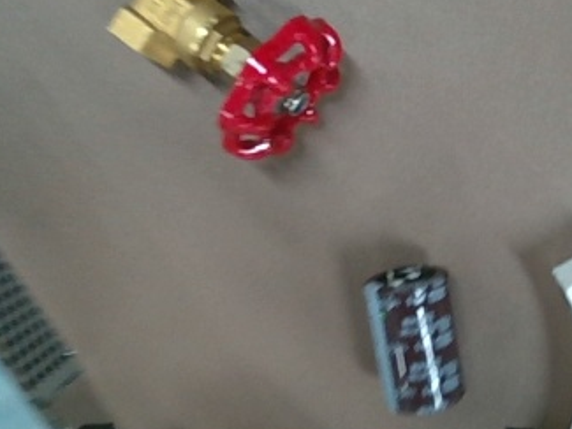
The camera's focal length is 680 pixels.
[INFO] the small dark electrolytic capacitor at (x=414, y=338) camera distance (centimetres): 23.3
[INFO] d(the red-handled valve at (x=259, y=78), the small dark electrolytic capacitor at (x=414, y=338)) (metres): 0.103
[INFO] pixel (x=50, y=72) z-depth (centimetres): 25.9
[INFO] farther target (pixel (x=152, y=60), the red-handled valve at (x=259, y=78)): pixel (x=152, y=60)
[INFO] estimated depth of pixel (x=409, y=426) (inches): 10.4
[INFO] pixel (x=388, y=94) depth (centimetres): 24.3
